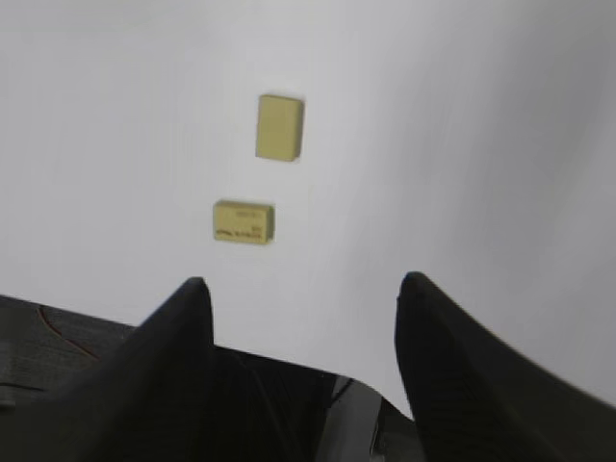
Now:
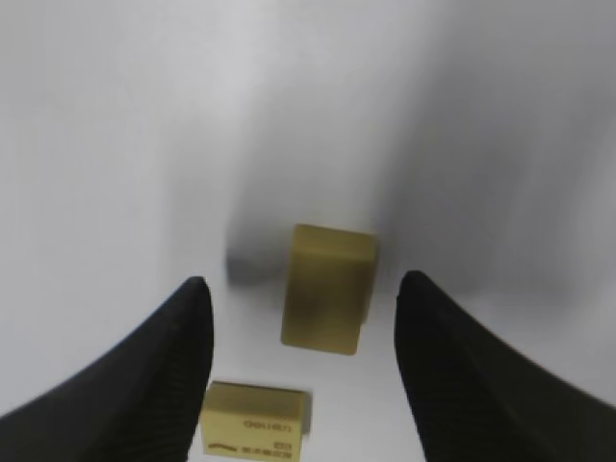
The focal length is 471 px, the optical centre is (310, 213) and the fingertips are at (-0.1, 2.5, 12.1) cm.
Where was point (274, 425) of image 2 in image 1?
[252, 214]
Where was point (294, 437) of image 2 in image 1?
[262, 222]
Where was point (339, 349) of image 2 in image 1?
[285, 159]
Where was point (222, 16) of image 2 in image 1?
out of view
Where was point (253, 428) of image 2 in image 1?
[241, 217]
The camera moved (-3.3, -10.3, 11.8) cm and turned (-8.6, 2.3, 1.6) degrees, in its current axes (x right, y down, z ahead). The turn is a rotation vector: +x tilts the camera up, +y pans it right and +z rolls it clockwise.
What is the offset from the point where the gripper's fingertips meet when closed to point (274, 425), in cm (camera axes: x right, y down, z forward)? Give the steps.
Match in image 1: (252, 214)
Lens distortion: small
Corrected for the turn = (252, 214) rotated by (8.6, -2.3, -1.6) degrees = (231, 145)
Parallax in y = 145 - 425 = -280 px
Pixels from centre = 145 - 213 = -68 px
Depth = (focal length × move down - pixels from centre × move ahead) / parallax = (471 × (-10.3) - (-68) × 11.8) / (-280) = (-4851.3 - (-802.4)) / (-280) = -4048.9 / (-280) = 14.5 cm
Right of the camera = (x - centre x) × depth / focal length = (274 - 310) × 14.5 / 471 = -1.1 cm
Down from the camera = (y - centre y) × depth / focal length = (425 - 213) × 14.5 / 471 = 6.5 cm
Offset = (right, down, depth) - fingertips = (-1.1, 6.5, 14.5) - (-0.1, 2.5, 12.1) = (-1.0, 4.0, 2.4) cm
Between the fingers? no
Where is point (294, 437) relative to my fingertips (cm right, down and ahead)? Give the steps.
Match in image 1: (262, 222)
Lens distortion: small
Corrected for the turn = (262, 222) rotated by (8.6, -2.3, -1.6) degrees = (242, 152)
Parallax in y = 152 - 437 = -285 px
Pixels from centre = 152 - 213 = -61 px
Depth = (focal length × move down - pixels from centre × move ahead) / parallax = (471 × (-10.3) - (-61) × 11.8) / (-285) = (-4851.3 - (-719.8)) / (-285) = -4131.5 / (-285) = 14.5 cm
Right of the camera = (x - centre x) × depth / focal length = (294 - 310) × 14.5 / 471 = -0.5 cm
Down from the camera = (y - centre y) × depth / focal length = (437 - 213) × 14.5 / 471 = 6.9 cm
Offset = (right, down, depth) - fingertips = (-0.5, 6.9, 14.5) - (-0.1, 2.5, 12.1) = (-0.4, 4.4, 2.4) cm
Between the fingers? no
